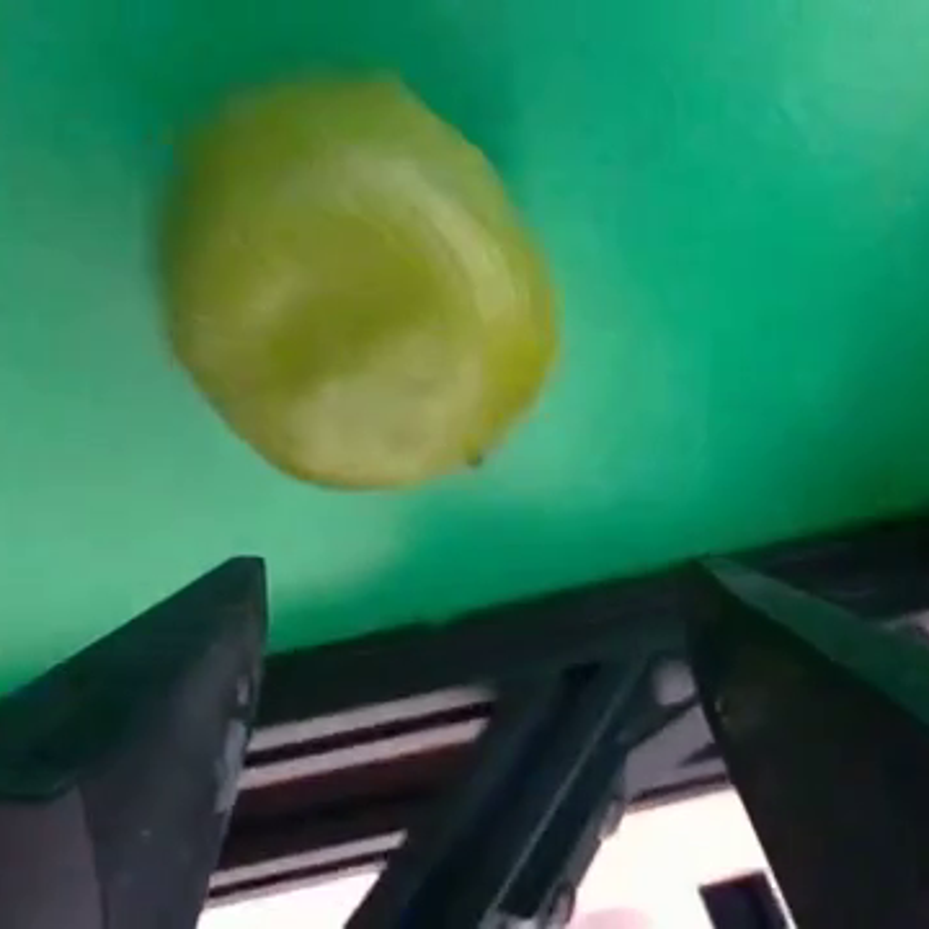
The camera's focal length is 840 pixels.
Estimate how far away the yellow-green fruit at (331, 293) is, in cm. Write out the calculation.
Real size ≈ 4.2 cm
Opposite edges: (192, 370), (506, 197)
Apparent size = √((506 - 192)² + (370 - 197)²) = 359 px
Distance from the camera = focal length · real size / apparent size = 840 · 4.2 / 359 = 9.8 cm
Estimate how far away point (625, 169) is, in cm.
12.8
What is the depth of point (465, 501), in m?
0.17
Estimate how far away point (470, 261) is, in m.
0.10
